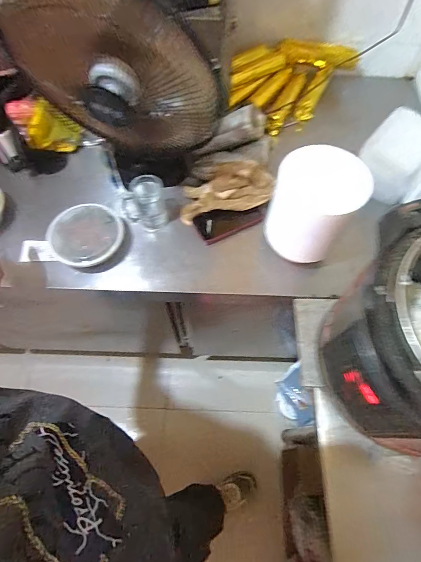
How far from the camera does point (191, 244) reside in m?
0.790

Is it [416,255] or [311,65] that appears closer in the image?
[416,255]

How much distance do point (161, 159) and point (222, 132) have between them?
0.154m

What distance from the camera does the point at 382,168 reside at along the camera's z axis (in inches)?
29.08

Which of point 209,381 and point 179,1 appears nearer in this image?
point 179,1

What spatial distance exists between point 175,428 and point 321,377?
83.8cm

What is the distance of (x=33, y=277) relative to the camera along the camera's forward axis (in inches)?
29.30

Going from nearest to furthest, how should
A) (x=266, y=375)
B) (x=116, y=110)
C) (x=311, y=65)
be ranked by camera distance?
(x=116, y=110) < (x=311, y=65) < (x=266, y=375)

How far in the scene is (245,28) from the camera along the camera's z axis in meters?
0.890

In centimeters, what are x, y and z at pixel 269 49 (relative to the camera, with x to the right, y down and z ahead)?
(15.9, -62.8, 89.8)

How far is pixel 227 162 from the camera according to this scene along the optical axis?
775 mm

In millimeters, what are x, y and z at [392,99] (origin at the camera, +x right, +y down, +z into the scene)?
(501, -498, 913)

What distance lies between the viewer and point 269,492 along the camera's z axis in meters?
1.175

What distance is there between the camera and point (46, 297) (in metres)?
0.774

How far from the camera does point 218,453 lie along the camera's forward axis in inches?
49.56

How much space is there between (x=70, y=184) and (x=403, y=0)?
3.082 ft

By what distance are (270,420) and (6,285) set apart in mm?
1025

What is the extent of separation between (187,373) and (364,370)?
3.239 feet

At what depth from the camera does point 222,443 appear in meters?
1.273

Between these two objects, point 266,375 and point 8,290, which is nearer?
point 8,290

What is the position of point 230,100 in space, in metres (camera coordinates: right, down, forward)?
(0.054, -0.489, 0.899)

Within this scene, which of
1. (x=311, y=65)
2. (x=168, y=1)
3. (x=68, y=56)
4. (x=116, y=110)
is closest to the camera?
(x=116, y=110)

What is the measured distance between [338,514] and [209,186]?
74.2 cm
